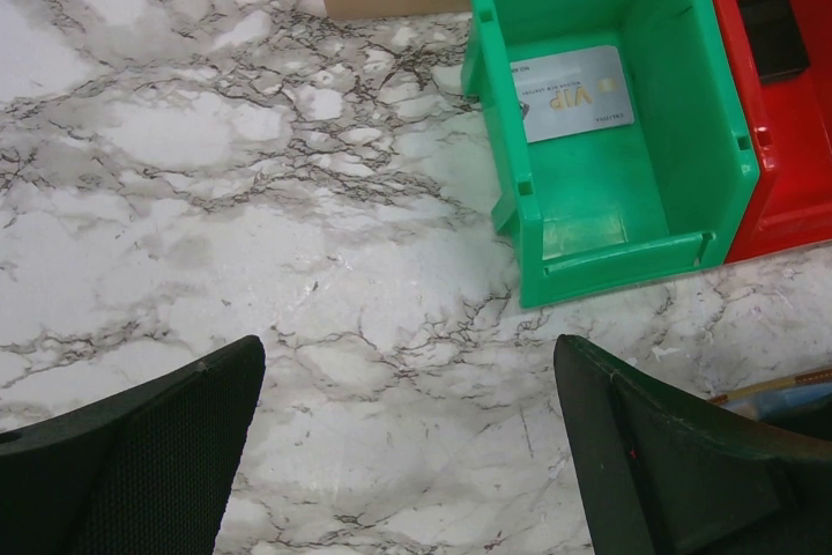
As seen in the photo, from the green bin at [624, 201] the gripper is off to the left.
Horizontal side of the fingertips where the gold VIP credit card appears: right
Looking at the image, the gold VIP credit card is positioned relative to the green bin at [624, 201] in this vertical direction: up.
